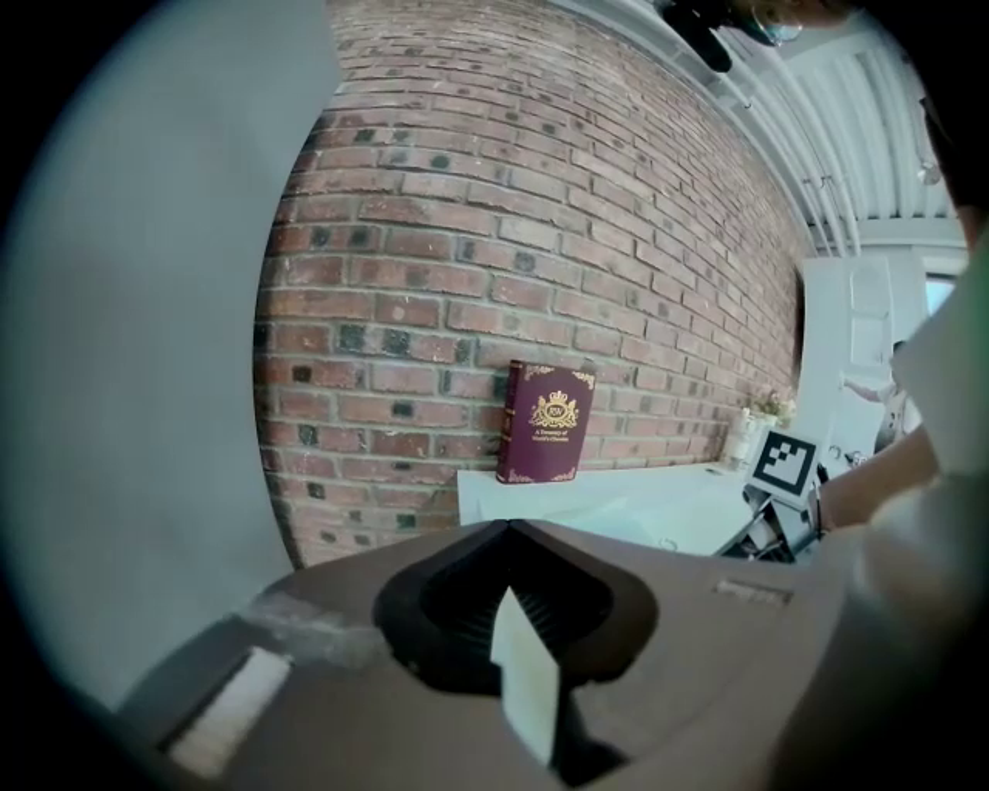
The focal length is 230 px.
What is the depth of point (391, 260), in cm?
33.2
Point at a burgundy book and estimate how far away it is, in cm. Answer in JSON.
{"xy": [547, 399], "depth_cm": 39.2}
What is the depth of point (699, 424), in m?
0.587
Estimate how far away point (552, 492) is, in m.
0.399
